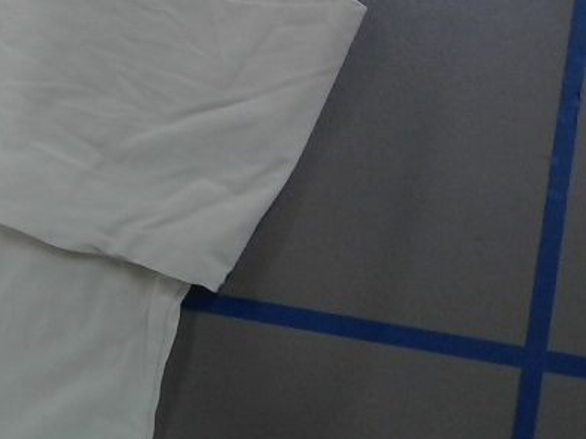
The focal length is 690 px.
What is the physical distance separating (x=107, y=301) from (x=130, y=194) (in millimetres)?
53

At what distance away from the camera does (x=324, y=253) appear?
13.13 inches

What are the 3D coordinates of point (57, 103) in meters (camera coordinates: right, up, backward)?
(-0.117, 0.057, -0.332)

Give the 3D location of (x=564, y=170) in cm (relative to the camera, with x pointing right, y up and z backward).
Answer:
(12.9, 2.4, -33.6)

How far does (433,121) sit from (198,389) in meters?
0.171

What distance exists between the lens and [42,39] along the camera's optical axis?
333 mm

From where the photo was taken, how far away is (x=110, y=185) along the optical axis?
0.329m

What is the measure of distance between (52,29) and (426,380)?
250 millimetres

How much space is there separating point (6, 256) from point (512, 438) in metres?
0.254

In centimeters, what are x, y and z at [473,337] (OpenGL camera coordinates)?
(8.4, -5.5, -33.4)

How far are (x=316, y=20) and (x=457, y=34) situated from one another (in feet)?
0.231

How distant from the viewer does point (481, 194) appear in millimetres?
335

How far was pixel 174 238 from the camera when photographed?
1.050 feet

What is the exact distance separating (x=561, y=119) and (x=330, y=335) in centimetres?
15.2

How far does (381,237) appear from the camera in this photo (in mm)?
334

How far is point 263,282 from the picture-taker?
33.3 centimetres

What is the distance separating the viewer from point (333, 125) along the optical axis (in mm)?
335

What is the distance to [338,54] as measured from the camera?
328mm
